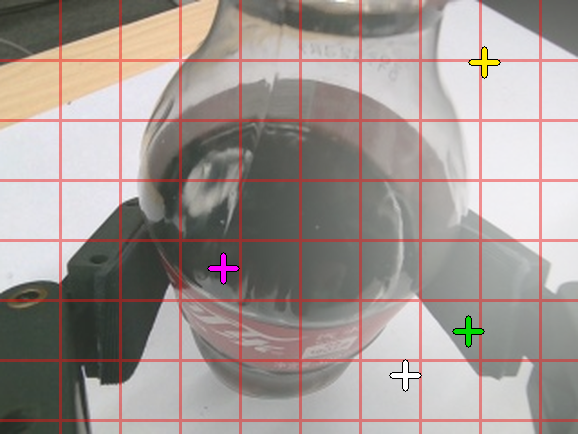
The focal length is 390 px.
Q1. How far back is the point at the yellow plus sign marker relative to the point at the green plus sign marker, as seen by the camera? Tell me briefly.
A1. Roughly 26.6 centimetres.

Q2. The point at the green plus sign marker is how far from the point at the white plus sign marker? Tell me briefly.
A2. Around 11.5 centimetres, point to point.

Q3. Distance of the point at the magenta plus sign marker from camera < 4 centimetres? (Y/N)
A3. N

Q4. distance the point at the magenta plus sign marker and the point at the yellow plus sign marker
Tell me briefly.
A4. Somewhere around 37.1 centimetres.

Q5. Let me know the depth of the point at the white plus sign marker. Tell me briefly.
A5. Depth: 19.4 centimetres.

